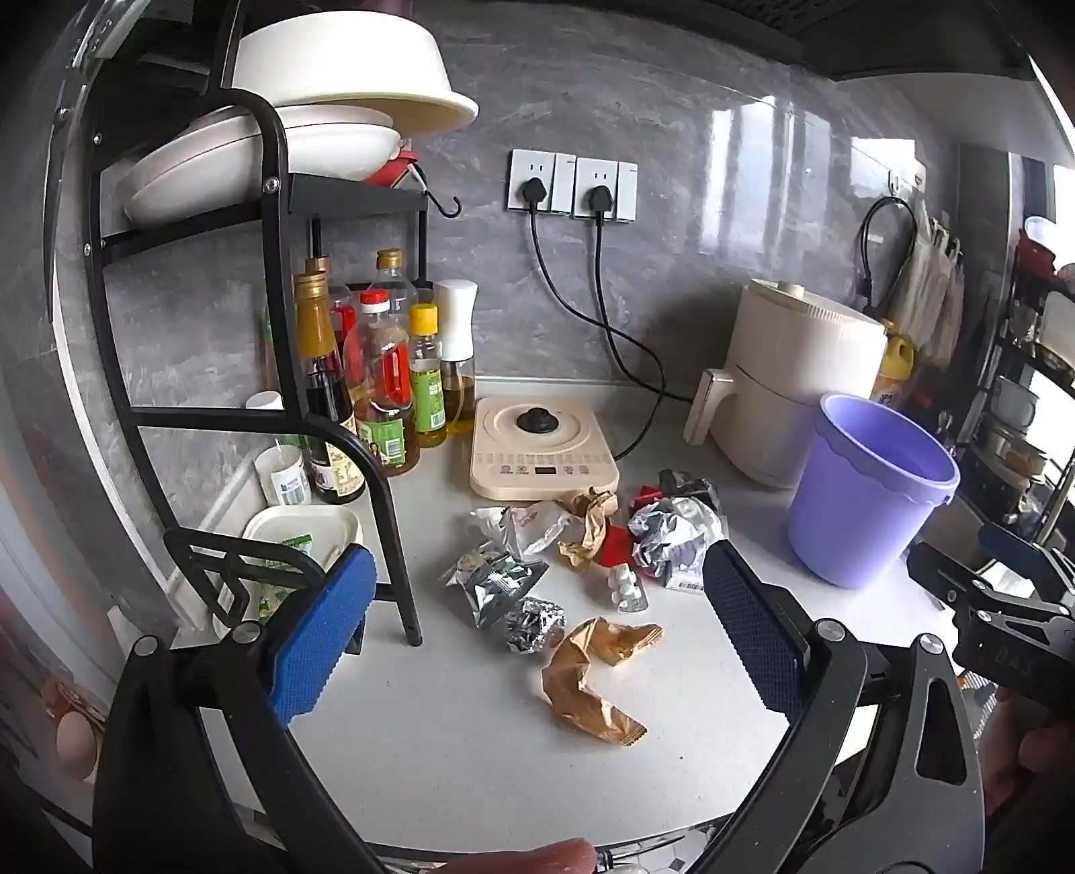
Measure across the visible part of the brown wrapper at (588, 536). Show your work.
True size ≈ 6.4 cm
Endpoints: (587, 493), (589, 561)
Size in pixels = √((589 - 587)² + (561 - 493)²) = 68 px
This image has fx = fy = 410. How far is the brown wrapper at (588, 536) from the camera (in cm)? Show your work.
Depth = focal length · true size / size in pixels = 410 · 6.4 / 68 = 38.6 cm
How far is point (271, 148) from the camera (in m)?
0.121
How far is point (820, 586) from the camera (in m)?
0.351
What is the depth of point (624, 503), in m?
0.466
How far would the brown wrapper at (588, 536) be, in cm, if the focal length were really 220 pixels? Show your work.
Depth = focal length · true size / size in pixels = 220 · 6.4 / 68 = 20.7 cm
